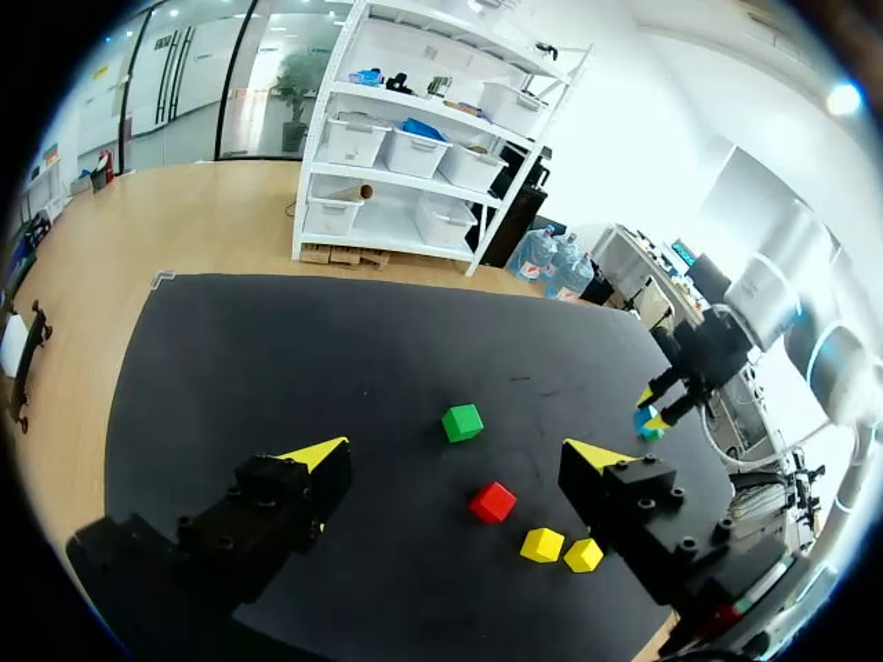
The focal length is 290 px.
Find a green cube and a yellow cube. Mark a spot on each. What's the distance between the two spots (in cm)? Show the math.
Green cube: at (461, 421), depth ≈ 29.4 cm
Yellow cube: at (544, 544), depth ≈ 22.6 cm
Gap in the image plane ≈ 14.5 cm
Depth gap = 29.4 − 22.6 = 6.8 cm
Distance = √(gap in the image plane² + depth gap²) = √(14.5² + 6.8²) = 16.0 cm
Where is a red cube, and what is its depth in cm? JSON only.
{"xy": [491, 504], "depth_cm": 24.2}
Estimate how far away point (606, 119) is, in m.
1.610
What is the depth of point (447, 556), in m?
0.215
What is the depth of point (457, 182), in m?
1.406
